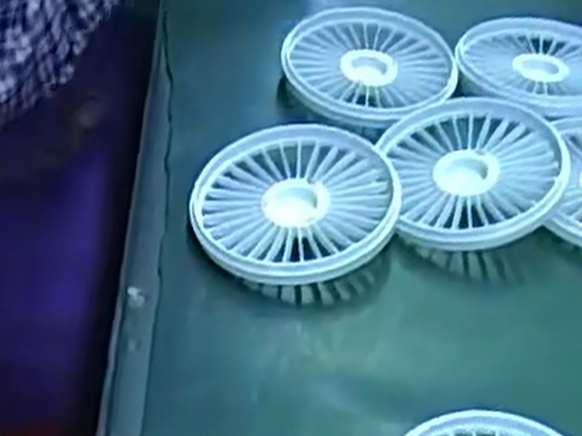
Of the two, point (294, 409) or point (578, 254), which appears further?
point (578, 254)

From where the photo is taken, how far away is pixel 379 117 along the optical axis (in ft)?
1.592

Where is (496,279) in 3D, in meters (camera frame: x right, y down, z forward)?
(0.090, 0.027, 0.435)

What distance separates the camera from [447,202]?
1.463 feet

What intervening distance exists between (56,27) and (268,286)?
17.8 centimetres

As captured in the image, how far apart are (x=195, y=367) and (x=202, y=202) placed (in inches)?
3.40

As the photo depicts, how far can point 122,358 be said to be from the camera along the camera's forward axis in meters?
0.387

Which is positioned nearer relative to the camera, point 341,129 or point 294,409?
point 294,409

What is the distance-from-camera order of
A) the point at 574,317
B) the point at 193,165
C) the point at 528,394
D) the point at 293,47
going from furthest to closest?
the point at 293,47, the point at 193,165, the point at 574,317, the point at 528,394

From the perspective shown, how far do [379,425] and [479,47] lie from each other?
257mm

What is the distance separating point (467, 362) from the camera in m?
0.389

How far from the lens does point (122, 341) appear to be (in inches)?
15.34

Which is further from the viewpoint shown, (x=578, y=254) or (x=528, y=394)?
(x=578, y=254)

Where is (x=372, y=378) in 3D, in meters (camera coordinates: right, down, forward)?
(0.031, 0.061, 0.382)

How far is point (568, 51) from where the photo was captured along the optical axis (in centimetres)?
55.1

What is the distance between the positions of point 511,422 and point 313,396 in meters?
0.074

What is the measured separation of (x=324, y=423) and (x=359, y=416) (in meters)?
0.014

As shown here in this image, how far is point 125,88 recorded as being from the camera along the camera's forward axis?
74.5cm

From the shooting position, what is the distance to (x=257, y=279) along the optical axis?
1.340 ft

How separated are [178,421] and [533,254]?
0.176 metres

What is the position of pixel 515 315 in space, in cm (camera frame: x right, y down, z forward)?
(9.4, 4.1, 41.4)

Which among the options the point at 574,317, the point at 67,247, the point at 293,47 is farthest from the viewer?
the point at 67,247

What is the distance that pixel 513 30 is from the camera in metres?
0.560
